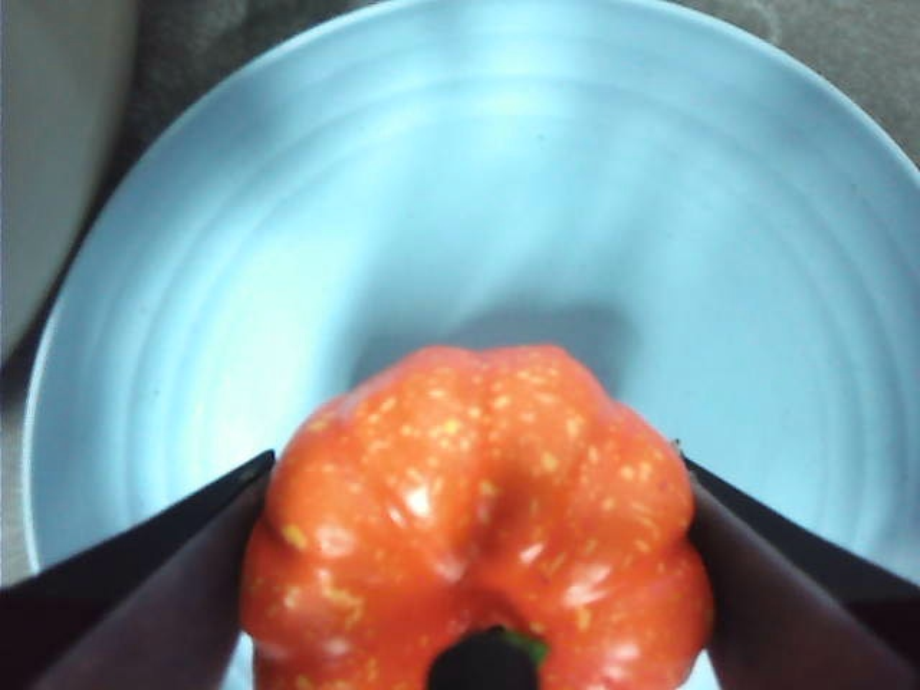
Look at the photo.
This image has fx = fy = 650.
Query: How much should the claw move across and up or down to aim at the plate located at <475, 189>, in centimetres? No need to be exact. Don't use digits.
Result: right zero centimetres; up five centimetres
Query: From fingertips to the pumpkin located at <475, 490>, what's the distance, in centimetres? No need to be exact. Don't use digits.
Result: four centimetres
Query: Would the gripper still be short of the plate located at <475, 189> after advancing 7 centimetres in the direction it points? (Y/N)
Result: N
